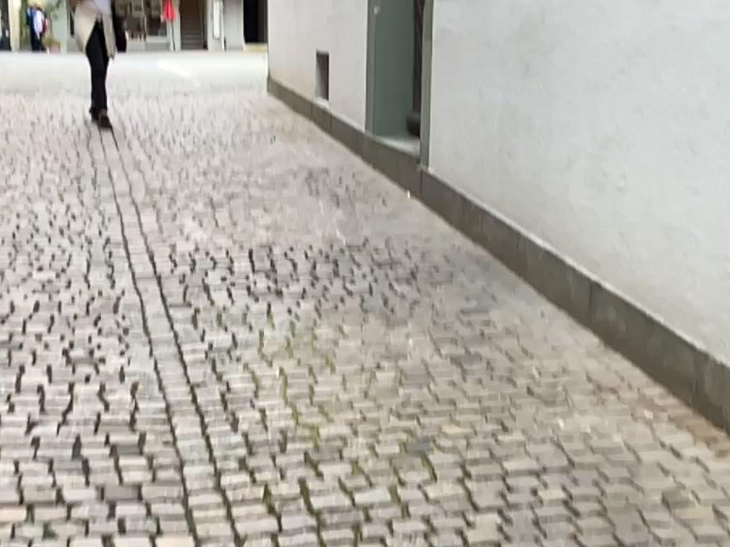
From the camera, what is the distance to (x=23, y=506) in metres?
3.40

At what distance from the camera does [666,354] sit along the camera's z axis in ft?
14.2

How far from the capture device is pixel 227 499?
349 centimetres

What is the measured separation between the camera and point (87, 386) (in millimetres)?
4357

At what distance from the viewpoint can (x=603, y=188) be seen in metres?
4.90

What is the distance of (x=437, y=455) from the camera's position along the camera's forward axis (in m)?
3.78

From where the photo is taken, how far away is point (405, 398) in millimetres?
4248

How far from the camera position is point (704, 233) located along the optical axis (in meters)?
4.11

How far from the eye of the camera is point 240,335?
16.1 ft
